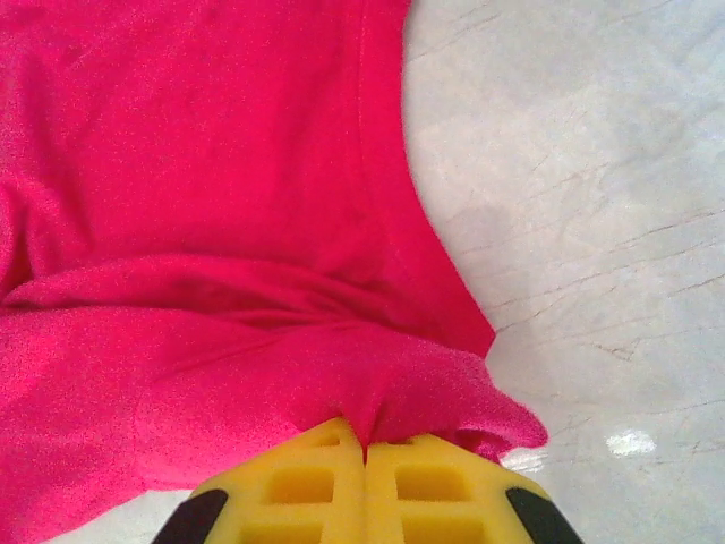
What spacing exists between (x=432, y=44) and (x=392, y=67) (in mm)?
20

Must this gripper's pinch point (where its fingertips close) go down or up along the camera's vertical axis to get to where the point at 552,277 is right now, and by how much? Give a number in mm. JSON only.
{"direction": "up", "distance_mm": 34}

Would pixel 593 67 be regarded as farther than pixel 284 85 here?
No

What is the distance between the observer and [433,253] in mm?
201

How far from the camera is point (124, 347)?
22.5 centimetres

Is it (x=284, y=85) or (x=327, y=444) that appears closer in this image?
(x=327, y=444)

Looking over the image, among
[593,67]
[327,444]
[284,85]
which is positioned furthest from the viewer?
[284,85]

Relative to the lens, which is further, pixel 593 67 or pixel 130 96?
pixel 130 96

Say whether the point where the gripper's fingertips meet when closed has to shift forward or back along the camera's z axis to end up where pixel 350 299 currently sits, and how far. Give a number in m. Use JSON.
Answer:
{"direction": "forward", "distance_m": 0.114}

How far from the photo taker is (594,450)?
0.193m

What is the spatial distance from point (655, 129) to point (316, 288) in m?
0.157

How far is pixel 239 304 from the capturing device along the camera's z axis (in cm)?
22.0

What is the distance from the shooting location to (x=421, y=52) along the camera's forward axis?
19.7cm

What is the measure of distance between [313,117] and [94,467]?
0.706 feet

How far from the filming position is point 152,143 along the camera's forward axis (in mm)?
229

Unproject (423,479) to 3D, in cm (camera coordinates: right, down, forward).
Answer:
(1.1, 3.4, 7.2)

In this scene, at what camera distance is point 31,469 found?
24.2cm

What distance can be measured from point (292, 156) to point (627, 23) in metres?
0.151

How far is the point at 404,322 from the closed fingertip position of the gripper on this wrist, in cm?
11.3

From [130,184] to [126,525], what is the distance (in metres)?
0.196

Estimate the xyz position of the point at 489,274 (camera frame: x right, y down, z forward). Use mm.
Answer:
(59, 1, 197)

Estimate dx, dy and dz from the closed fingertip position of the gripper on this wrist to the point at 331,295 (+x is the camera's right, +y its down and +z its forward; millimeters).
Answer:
(-14, -25, 117)

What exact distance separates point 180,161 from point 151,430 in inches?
5.27

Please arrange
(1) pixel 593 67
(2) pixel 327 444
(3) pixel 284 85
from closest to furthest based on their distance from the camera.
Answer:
(2) pixel 327 444 → (1) pixel 593 67 → (3) pixel 284 85

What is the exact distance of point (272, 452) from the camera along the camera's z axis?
0.247ft

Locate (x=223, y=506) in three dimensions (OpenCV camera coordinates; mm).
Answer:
(-18, 32, 61)

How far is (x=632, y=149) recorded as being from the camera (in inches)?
7.08
